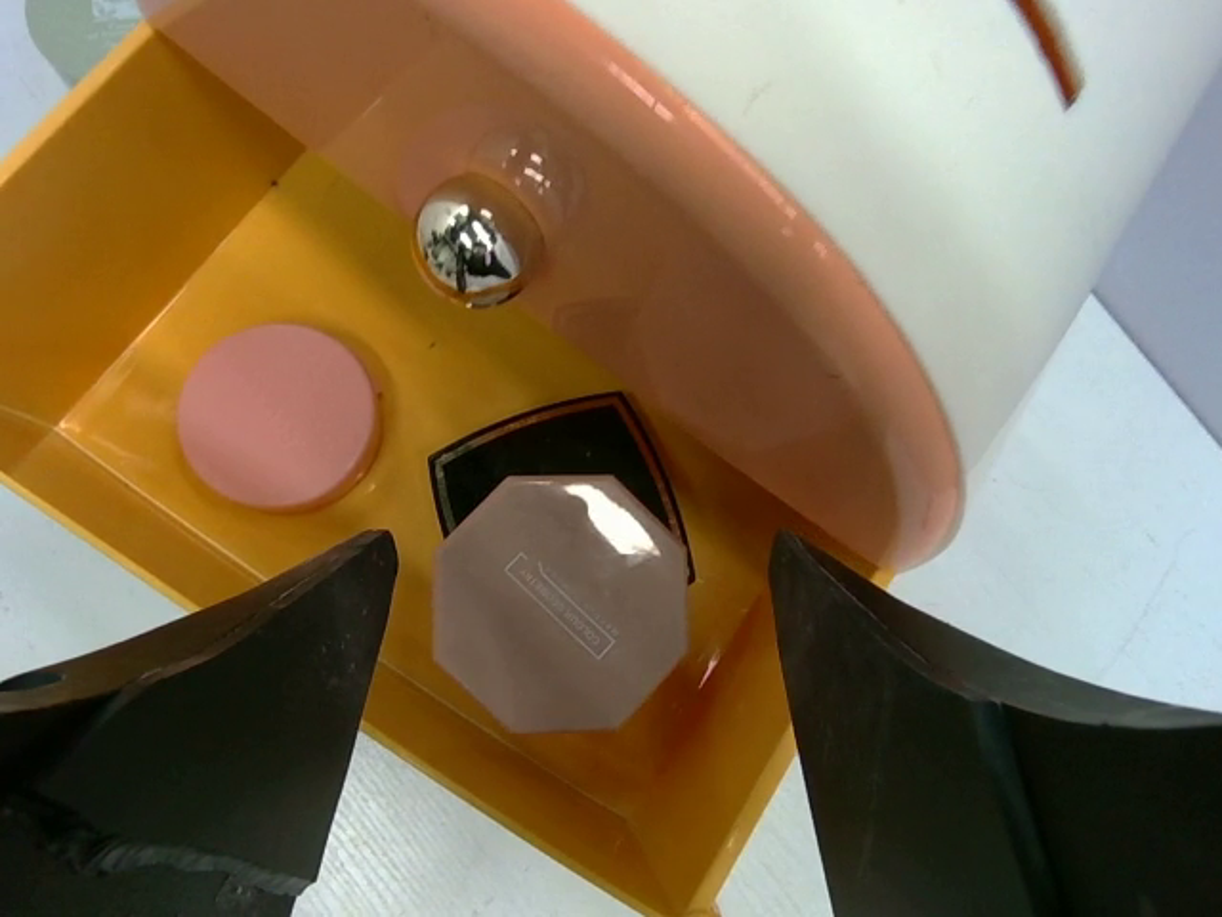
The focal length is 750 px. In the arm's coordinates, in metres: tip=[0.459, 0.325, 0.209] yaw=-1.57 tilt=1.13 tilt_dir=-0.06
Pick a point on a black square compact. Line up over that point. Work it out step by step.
Black square compact: at (550, 461)
Spot straight below the gripper: (566, 571)
Gap right in the picture ≈ -0.003 m
Gap up in the picture ≈ 0.035 m
Picture right, in the arm's axes = (cos(yaw), sin(yaw)) = (cos(-1.57), sin(-1.57)) = (0.001, -1.000)
Picture up, in the arm's axes = (-sin(yaw), cos(yaw)) = (1.000, 0.001)
Move = gap right * picture right + gap up * picture up = -0.003 * (0.001, -1.000) + 0.035 * (1.000, 0.001) = (0.035, 0.003) m
New position = tip + move = (0.459, 0.325) + (0.035, 0.003) = (0.494, 0.328) m
Length of the move = sqrt(0.035^2 + 0.003^2) = 0.035 m
Lined up before moving (within 0.02 m)? 0.035 >= 0.02, so no
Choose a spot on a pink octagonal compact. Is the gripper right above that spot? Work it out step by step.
Pink octagonal compact: at (558, 604)
Spot straight below the gripper: (566, 571)
Gap right in the picture ≈ -0.001 m
Gap up in the picture ≈ -0.008 m
Picture right, in the arm's axes = (cos(yaw), sin(yaw)) = (cos(-1.57), sin(-1.57)) = (0.001, -1.000)
Picture up, in the arm's axes = (-sin(yaw), cos(yaw)) = (1.000, 0.001)
Move = gap right * picture right + gap up * picture up = -0.001 * (0.001, -1.000) + (-0.008) * (1.000, 0.001) = (-0.008, 0.001) m
New position = tip + move = (0.459, 0.325) + (-0.008, 0.001) = (0.451, 0.326) m
Length of the move = sqrt((-0.008)^2 + 0.001^2) = 0.008 m
Lined up (within 0.02 m)? 0.008 < 0.02, so yes
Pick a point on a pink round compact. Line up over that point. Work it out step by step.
Pink round compact: at (279, 413)
Spot straight below the gripper: (566, 571)
Gap right in the picture ≈ -0.081 m
Gap up in the picture ≈ 0.045 m
Picture right, in the arm's axes = (cos(yaw), sin(yaw)) = (cos(-1.57), sin(-1.57)) = (0.001, -1.000)
Picture up, in the arm's axes = (-sin(yaw), cos(yaw)) = (1.000, 0.001)
Move = gap right * picture right + gap up * picture up = -0.081 * (0.001, -1.000) + 0.045 * (1.000, 0.001) = (0.045, 0.081) m
New position = tip + move = (0.459, 0.325) + (0.045, 0.081) = (0.504, 0.406) m
Length of the move = sqrt(0.045^2 + 0.081^2) = 0.093 m
Lined up before moving (within 0.02 m)? 0.093 >= 0.02, so no
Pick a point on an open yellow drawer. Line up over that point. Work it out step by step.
Open yellow drawer: at (115, 251)
Spot straight below the gripper: (566, 571)
Gap right in the picture ≈ -0.123 m
Gap up in the picture ≈ 0.084 m
Picture right, in the arm's axes = (cos(yaw), sin(yaw)) = (cos(-1.57), sin(-1.57)) = (0.001, -1.000)
Picture up, in the arm's axes = (-sin(yaw), cos(yaw)) = (1.000, 0.001)
Move = gap right * picture right + gap up * picture up = -0.123 * (0.001, -1.000) + 0.084 * (1.000, 0.001) = (0.084, 0.123) m
New position = tip + move = (0.459, 0.325) + (0.084, 0.123) = (0.543, 0.448) m
Length of the move = sqrt(0.084^2 + 0.123^2) = 0.149 m
Lined up before moving (within 0.02 m)? 0.149 >= 0.02, so no
